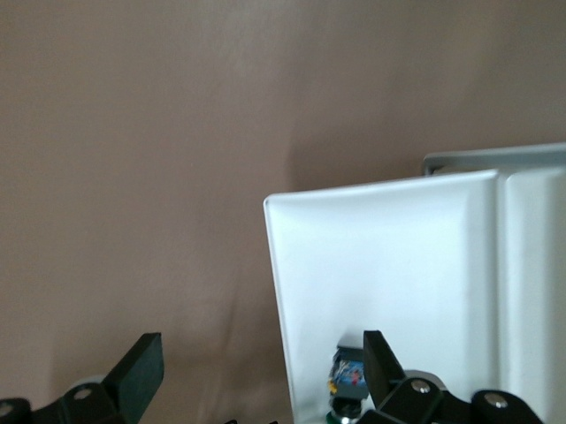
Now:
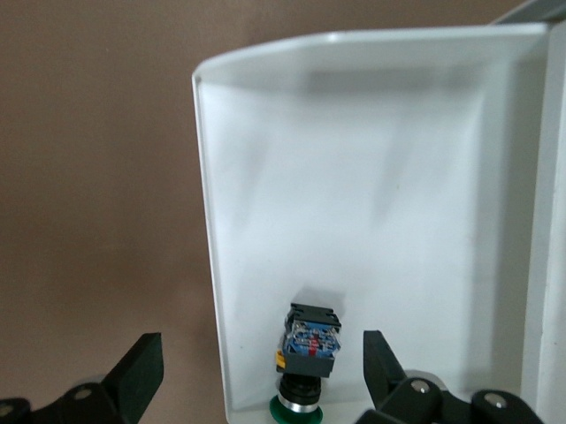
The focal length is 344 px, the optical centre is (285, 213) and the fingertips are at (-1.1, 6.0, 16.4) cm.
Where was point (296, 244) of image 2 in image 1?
[339, 305]
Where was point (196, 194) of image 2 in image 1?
[265, 271]
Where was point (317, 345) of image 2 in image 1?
[358, 377]
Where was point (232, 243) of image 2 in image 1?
[293, 306]
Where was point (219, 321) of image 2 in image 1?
[287, 358]
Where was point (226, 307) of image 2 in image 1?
[291, 350]
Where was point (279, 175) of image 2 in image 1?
[324, 259]
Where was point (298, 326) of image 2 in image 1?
[345, 364]
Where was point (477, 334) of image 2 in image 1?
[475, 359]
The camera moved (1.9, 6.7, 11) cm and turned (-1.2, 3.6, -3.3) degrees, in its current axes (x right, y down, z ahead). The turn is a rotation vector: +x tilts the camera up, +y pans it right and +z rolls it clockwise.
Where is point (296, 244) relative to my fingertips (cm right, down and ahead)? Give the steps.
In image 1: (339, 305)
Lens distortion: small
With the camera's turn undone = (339, 305) rotated by (1.2, -3.6, 3.3) degrees = (312, 299)
Parallax in y = 299 - 244 = 55 px
Pixels from centre = 299 - 213 = 86 px
Depth = (focal length * move down - pixels from centre * move ahead) / parallax = (344 * 6.7 - 86 * 11) / 55 = (2304.8 - 946) / 55 = 1358.8 / 55 = 24.7 cm
Right of the camera = (x - centre x) * depth / focal length = (296 - 285) * 24.7 / 344 = 0.8 cm
Down from the camera = (y - centre y) * depth / focal length = (244 - 213) * 24.7 / 344 = 2.2 cm
From the fingertips = (right, down, depth) - fingertips = (0.8, 2.2, 24.7) - (-1.1, 6.0, 16.4) = (1.9, -3.8, 8.3) cm
Is that point where the fingertips would close? no
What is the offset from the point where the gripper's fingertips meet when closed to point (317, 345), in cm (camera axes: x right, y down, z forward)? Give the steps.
In image 1: (358, 377)
Lens distortion: small
With the camera's turn undone = (358, 377) rotated by (1.2, -3.6, 3.3) degrees = (326, 370)
Parallax in y = 370 - 345 = 25 px
Pixels from centre = 370 - 213 = 157 px
Depth = (focal length * move down - pixels from centre * move ahead) / parallax = (344 * 6.7 - 157 * 11) / 25 = (2304.8 - 1727) / 25 = 577.8 / 25 = 23.1 cm
Right of the camera ≈ 2.1 cm
Down from the camera ≈ 9.0 cm
From the fingertips = (right, down, depth) - fingertips = (2.1, 9.0, 23.1) - (-1.1, 6.0, 16.4) = (3.2, 3.0, 6.7) cm
Is that point where the fingertips would close? no
